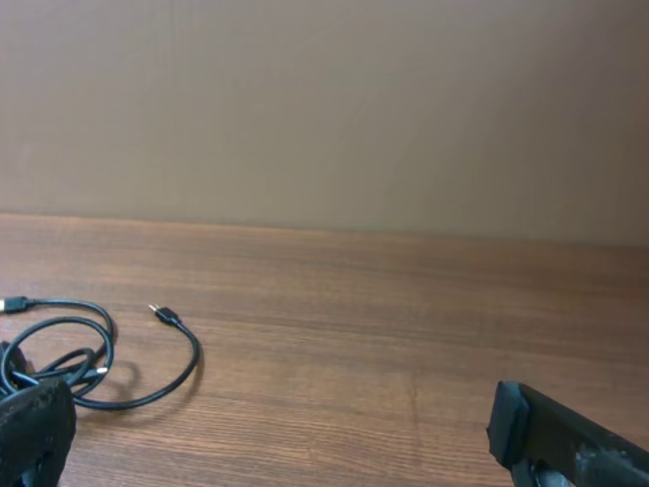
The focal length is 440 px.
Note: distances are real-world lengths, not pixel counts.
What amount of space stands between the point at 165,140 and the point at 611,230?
24.79 inches

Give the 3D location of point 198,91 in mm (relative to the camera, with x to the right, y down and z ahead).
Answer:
(-167, -200, 564)

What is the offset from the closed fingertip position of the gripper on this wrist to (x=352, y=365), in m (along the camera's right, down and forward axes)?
(0.031, 0.071, 0.287)

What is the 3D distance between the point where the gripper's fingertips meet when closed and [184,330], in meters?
0.34

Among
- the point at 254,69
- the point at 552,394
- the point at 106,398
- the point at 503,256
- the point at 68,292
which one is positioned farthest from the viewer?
the point at 503,256

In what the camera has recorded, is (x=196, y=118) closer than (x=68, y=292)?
No

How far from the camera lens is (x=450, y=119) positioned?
0.57m

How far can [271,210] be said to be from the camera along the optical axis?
0.64m

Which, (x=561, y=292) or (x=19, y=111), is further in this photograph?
(x=19, y=111)

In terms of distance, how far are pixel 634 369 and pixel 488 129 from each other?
1.045ft

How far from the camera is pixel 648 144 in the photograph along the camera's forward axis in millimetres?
580

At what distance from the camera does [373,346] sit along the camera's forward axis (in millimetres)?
406

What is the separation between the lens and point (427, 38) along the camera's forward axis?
53.4 centimetres

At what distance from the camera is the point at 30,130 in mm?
589

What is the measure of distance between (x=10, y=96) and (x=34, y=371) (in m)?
0.43

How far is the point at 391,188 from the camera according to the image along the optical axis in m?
0.62

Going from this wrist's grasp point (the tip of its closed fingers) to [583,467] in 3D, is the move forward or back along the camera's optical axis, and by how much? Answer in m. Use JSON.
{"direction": "back", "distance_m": 0.022}

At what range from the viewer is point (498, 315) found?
46.4cm

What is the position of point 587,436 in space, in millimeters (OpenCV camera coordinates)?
(42, 31, 73)

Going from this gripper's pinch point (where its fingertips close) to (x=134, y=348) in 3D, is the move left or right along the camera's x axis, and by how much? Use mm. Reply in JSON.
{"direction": "left", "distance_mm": 164}

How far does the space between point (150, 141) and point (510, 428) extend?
602 mm

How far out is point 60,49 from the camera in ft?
1.78

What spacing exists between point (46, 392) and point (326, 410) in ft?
0.91

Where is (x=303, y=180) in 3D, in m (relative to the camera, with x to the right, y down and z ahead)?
(-0.030, -0.088, 0.615)

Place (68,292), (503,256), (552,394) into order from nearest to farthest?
(552,394)
(68,292)
(503,256)

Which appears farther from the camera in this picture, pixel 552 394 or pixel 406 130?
pixel 406 130

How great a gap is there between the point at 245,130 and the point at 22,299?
1.095 feet
